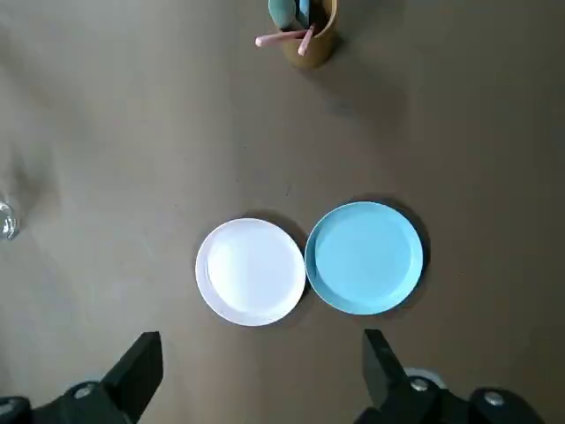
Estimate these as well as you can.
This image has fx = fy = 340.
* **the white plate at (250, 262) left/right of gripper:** Left.
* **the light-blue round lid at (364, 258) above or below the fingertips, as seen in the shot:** Above.
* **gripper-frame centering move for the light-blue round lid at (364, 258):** Right: 0.137 m, then down: 0.063 m.
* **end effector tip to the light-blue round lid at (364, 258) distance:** 0.419 m.
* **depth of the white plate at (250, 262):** 0.574 m.
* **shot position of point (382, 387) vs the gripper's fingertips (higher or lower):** Lower.
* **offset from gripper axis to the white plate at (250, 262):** Left: 0.049 m, then down: 0.076 m.
